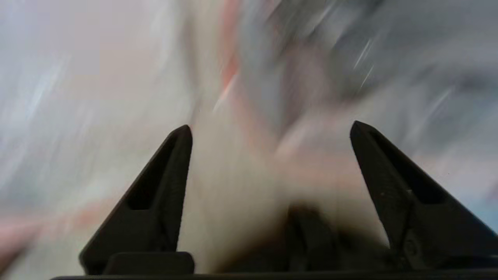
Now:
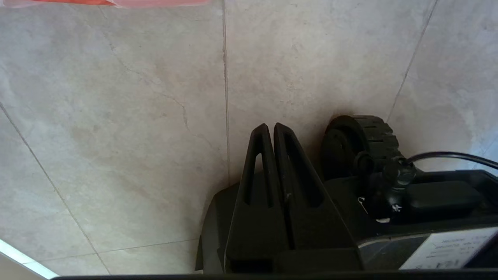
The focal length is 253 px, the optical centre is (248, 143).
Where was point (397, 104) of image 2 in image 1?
[337, 194]
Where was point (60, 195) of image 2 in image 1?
out of view
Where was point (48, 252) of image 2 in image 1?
out of view
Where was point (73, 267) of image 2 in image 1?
out of view
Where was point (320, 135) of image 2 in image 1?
[283, 226]
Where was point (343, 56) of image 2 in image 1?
[280, 173]
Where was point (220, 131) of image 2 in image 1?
[206, 235]
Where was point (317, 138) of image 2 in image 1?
[282, 229]
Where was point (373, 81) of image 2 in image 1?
[310, 183]
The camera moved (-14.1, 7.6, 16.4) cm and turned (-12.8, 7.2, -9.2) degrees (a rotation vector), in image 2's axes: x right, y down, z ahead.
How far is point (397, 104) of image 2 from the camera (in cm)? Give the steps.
Same point in image 1: (337, 194)
Lens distortion: small
Without the rotation = (337, 194) rotated by (12.8, -7.2, 9.2) degrees = (297, 147)
Disparity in x = 297 - 397 = -100 px
Pixels from centre = 297 - 248 = 49 px
Depth = (focal length · move right - pixels from centre · move ahead) / disparity = (253 · (-14.1) - 49 · 16.4) / (-100) = (-3567.3 - 803.6) / (-100) = -4370.9 / (-100) = 43.7 cm
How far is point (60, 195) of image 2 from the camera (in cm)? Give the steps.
Same point in image 1: out of view, so can't triangulate
Depth ≈ 44.7 cm
